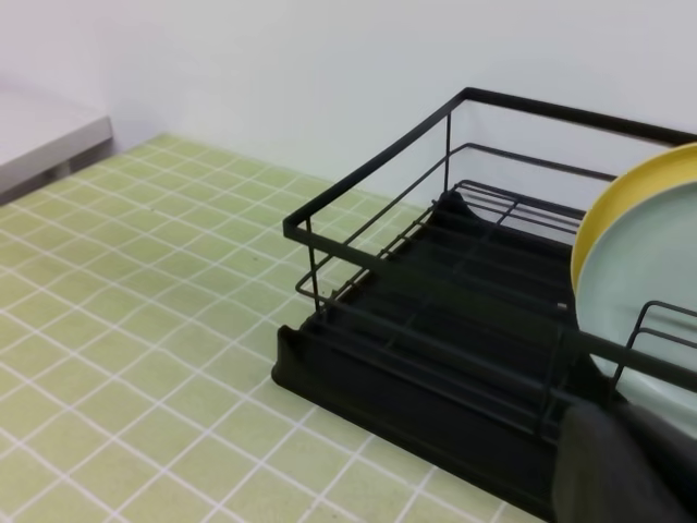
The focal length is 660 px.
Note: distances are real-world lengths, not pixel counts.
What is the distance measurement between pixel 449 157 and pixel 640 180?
11.75 inches

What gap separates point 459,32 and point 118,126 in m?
0.544

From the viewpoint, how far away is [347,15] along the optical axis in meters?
0.674

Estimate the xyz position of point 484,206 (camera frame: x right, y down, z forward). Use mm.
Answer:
(154, -78, 693)

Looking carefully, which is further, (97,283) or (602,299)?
(97,283)

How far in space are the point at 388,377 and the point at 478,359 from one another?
72 mm

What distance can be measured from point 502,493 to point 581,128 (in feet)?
1.154

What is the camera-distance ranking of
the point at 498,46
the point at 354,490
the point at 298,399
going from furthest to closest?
the point at 498,46
the point at 298,399
the point at 354,490

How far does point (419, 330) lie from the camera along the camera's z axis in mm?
548

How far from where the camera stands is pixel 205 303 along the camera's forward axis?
1.954ft

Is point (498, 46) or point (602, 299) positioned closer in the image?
point (602, 299)

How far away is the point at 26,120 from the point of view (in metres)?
0.926

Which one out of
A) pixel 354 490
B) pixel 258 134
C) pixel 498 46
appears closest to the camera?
pixel 354 490

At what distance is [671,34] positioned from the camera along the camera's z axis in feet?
1.726

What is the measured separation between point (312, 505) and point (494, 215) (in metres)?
0.382

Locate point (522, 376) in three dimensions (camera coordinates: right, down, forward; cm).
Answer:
(14.0, 7.2, 50.3)

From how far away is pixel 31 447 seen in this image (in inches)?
18.26

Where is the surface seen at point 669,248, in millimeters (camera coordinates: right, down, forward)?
(205, -20, 413)

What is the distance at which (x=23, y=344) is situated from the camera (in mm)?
551

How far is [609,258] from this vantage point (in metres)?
0.429

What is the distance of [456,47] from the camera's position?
2.070 feet

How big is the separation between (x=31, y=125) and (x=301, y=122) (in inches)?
15.66

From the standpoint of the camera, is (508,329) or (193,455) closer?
(193,455)
